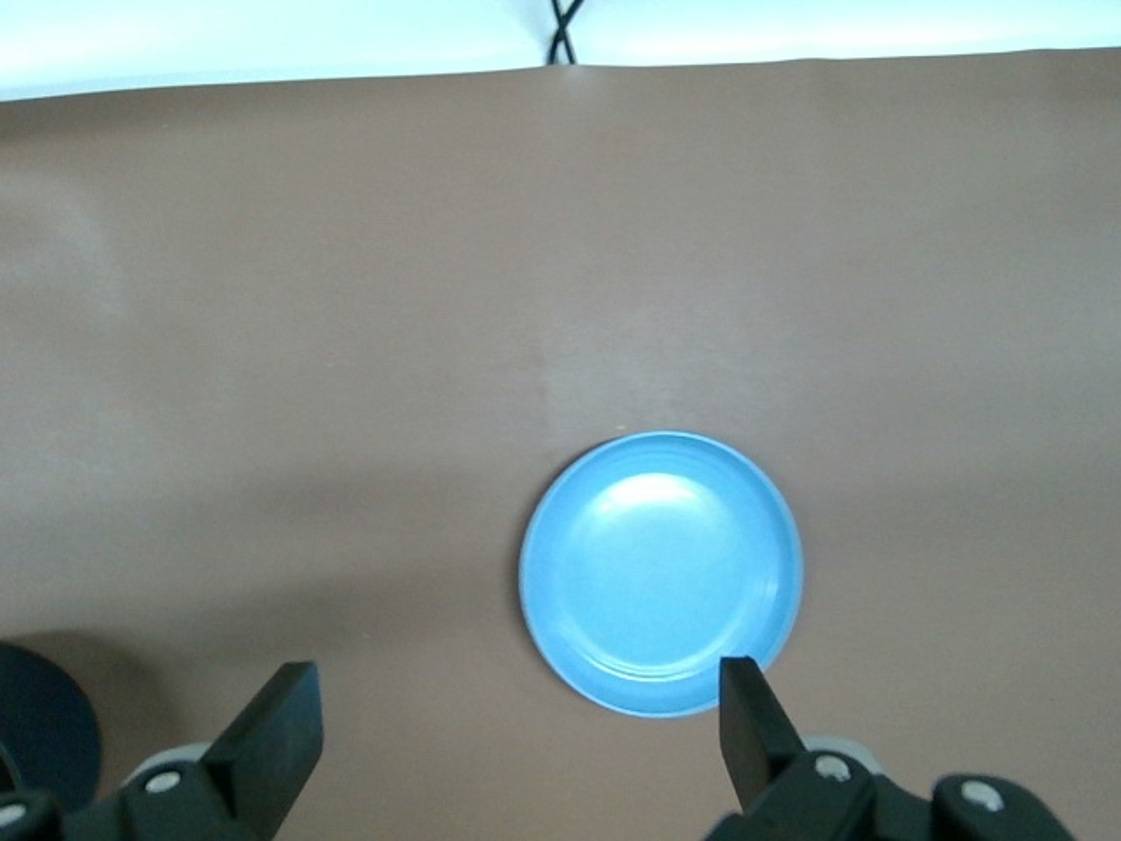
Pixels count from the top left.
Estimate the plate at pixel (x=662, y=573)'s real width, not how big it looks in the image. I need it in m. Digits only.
0.202
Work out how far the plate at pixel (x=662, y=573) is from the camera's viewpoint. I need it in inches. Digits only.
19.1
